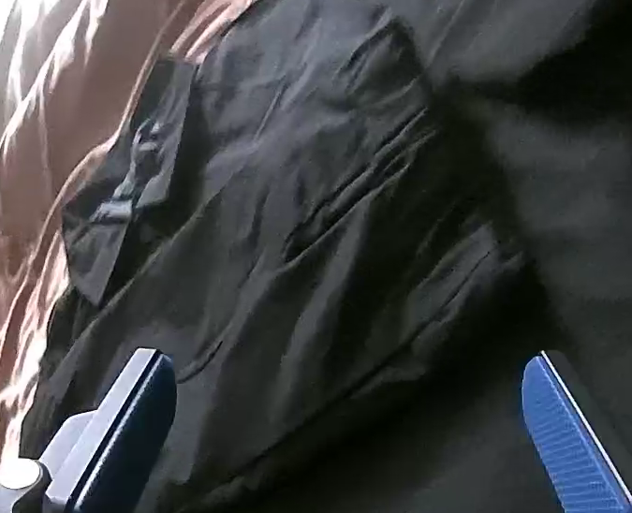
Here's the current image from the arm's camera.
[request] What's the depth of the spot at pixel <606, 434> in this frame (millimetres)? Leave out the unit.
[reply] 81
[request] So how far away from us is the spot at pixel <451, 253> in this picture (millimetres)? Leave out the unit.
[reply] 179
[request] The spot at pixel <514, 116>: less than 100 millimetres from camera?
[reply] nope
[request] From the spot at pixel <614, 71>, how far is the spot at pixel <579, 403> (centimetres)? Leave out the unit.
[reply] 11.1
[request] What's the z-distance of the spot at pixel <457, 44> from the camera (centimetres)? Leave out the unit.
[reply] 19.7
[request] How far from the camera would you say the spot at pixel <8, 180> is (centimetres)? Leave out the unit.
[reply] 64.2
